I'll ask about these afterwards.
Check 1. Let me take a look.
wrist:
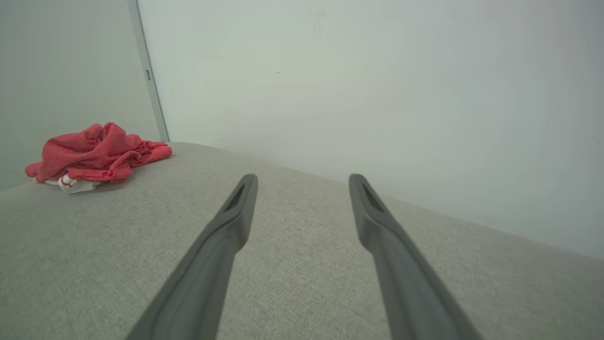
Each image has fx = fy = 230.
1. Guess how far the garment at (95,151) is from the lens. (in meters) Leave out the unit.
0.334
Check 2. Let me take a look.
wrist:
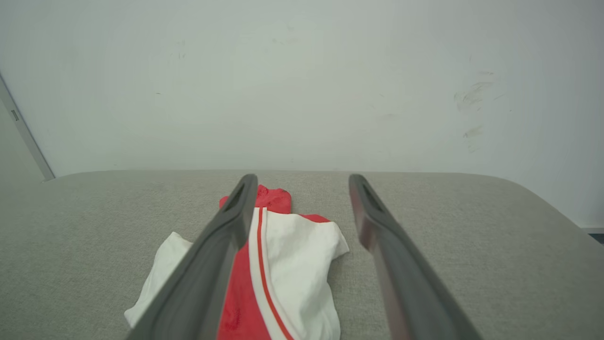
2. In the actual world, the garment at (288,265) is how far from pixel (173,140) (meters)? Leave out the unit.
0.663
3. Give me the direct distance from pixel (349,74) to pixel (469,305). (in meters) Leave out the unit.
0.508
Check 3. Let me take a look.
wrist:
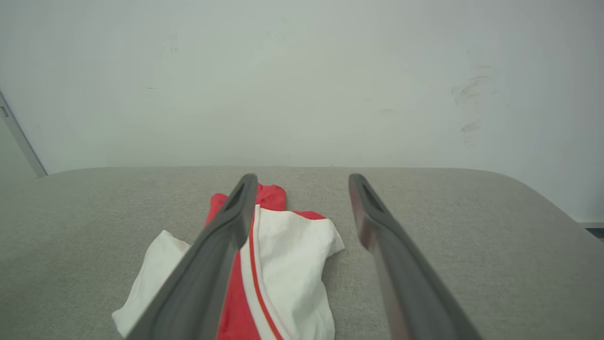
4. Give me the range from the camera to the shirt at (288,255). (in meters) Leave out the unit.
0.211
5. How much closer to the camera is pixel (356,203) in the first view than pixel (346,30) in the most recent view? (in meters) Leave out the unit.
0.426
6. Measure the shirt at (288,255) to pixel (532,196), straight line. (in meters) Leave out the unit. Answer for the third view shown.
0.397
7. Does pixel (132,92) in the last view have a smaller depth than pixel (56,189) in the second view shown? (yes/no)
No.
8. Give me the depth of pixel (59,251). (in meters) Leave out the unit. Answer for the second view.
0.295
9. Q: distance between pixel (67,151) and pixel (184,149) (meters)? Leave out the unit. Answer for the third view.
0.483
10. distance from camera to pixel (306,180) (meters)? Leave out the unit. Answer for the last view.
0.416
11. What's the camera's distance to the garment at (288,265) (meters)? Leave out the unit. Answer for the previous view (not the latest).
0.210
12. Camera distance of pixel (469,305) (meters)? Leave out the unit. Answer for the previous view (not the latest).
0.208
